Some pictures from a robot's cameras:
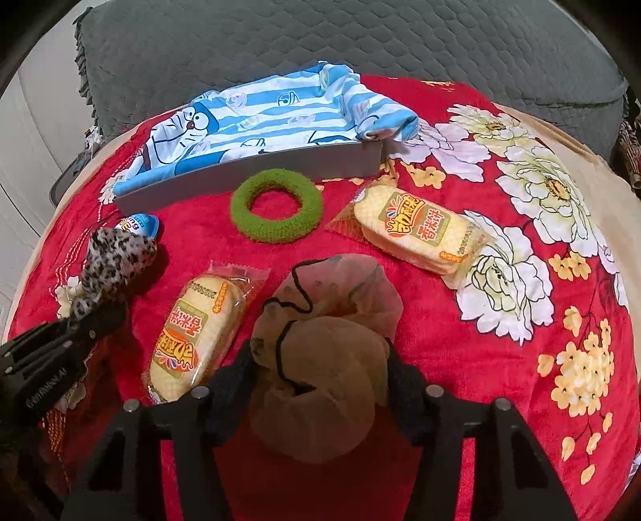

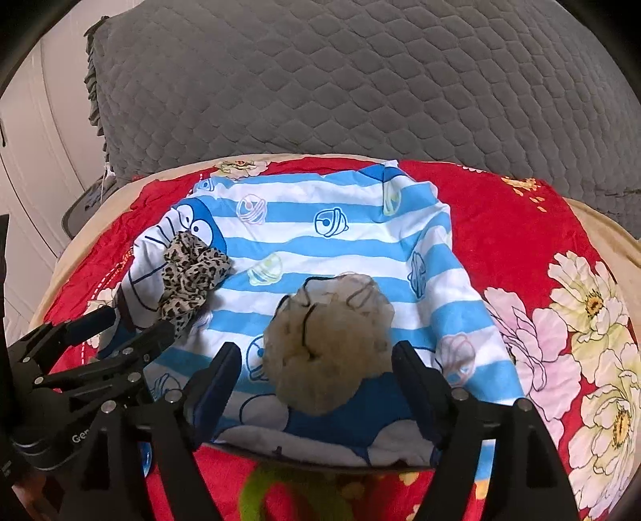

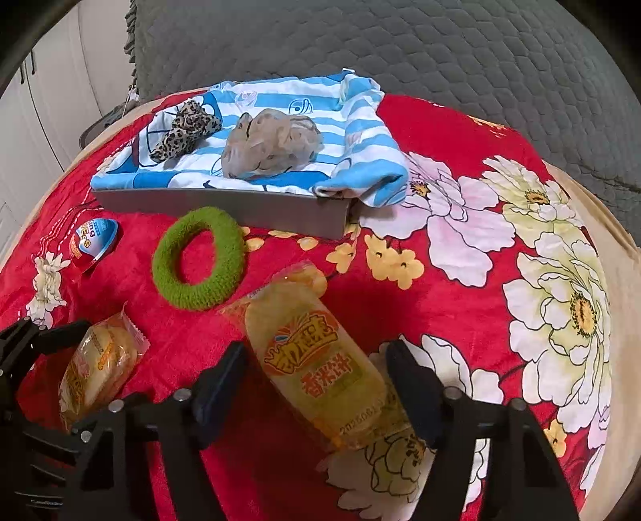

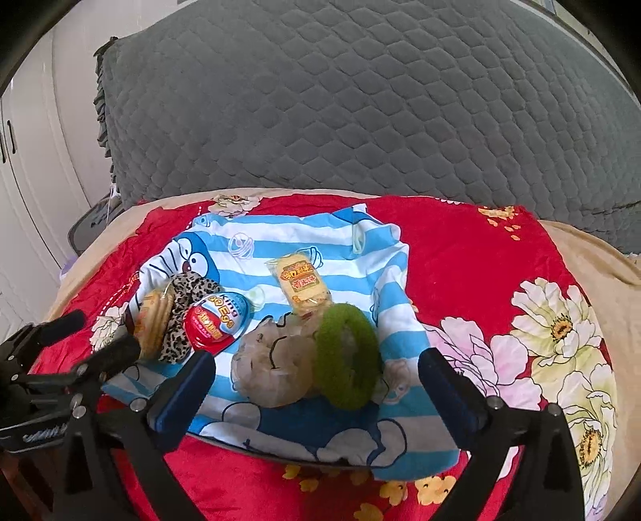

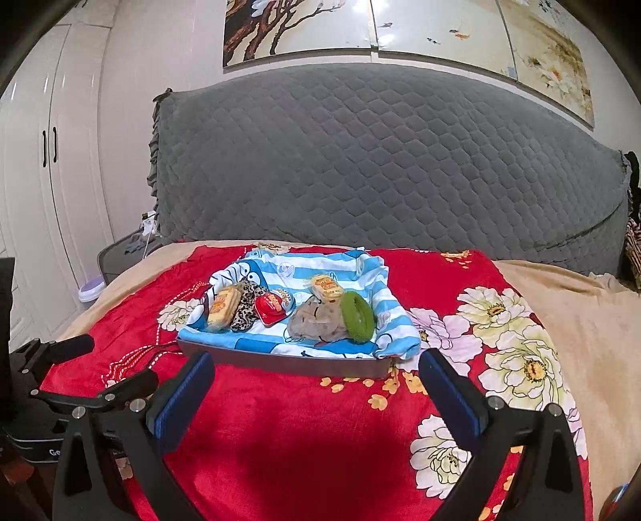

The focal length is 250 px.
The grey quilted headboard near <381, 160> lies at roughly 0.601 meters from the camera.
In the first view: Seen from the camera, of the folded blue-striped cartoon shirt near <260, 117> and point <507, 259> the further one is the folded blue-striped cartoon shirt near <260, 117>.
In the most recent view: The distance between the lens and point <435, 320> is 0.363 meters.
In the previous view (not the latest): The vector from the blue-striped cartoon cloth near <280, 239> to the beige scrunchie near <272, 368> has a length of 0.162 meters.
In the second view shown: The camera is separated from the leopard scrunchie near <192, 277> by 0.186 meters.
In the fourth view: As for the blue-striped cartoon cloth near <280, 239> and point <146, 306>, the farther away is the blue-striped cartoon cloth near <280, 239>.
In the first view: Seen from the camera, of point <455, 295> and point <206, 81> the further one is point <206, 81>.
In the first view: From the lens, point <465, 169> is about 0.195 meters away.
